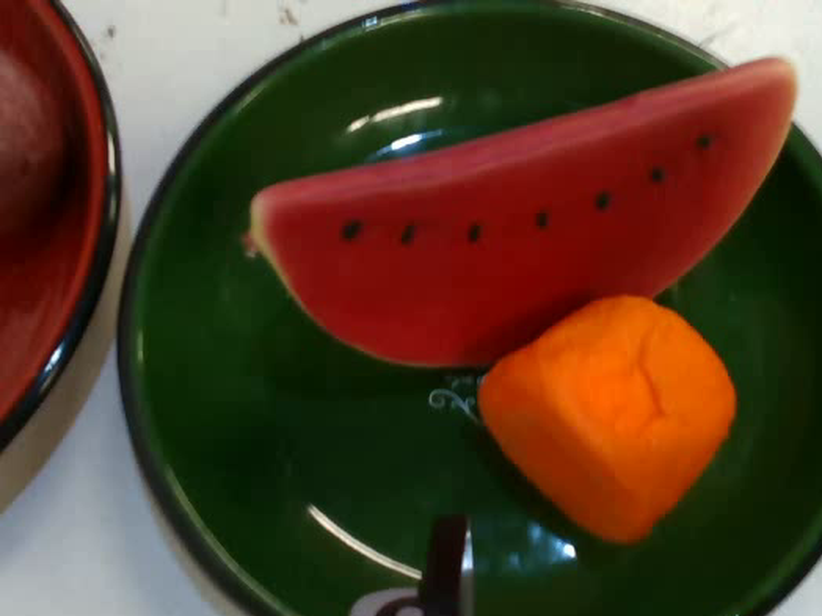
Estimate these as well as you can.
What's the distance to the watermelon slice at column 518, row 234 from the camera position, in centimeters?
25.6 cm
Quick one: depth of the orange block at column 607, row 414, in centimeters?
24.1 cm
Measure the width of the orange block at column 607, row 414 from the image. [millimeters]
66 mm
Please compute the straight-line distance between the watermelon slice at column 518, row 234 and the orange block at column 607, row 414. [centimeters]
5.5 cm
